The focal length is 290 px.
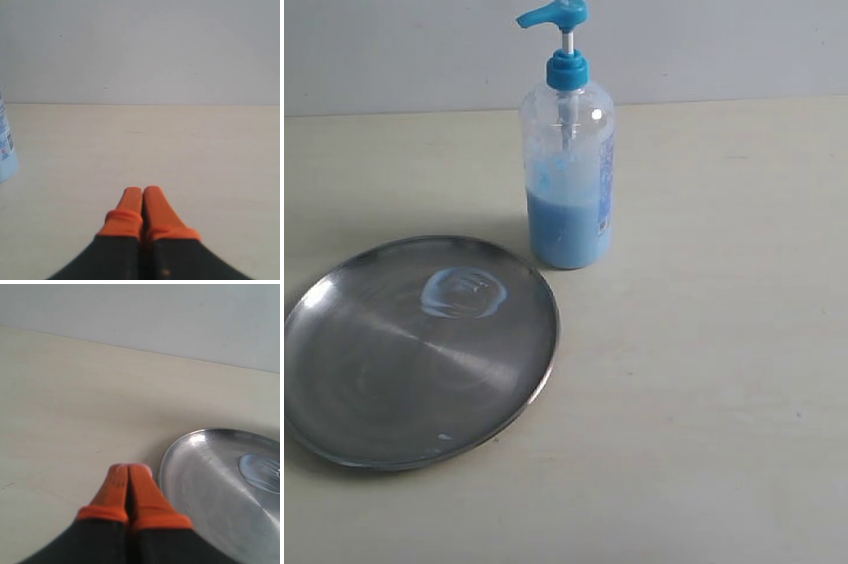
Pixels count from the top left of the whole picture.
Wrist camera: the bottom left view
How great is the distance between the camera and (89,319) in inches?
24.01

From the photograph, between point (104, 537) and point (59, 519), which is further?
point (59, 519)

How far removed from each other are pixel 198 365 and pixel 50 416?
372 mm

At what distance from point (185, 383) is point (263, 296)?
0.238m

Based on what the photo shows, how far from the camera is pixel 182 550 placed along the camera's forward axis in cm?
6.6

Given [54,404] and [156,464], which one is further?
[54,404]

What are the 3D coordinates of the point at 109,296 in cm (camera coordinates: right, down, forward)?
(-6.3, -26.3, 58.0)

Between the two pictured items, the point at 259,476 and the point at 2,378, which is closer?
the point at 259,476

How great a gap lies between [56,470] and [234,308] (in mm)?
492

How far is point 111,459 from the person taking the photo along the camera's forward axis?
36.8 centimetres

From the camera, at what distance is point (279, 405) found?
569 millimetres

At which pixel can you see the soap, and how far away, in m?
[270,475], 0.399 m

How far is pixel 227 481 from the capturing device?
0.373 m

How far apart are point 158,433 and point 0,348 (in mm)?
353

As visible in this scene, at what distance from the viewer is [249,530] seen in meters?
0.323

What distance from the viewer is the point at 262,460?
1.379ft

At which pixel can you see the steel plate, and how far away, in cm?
[222,518], 32.7 cm

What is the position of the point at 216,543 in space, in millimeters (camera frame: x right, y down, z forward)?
(77, 120, 302)

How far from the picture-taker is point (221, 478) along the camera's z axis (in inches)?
14.78
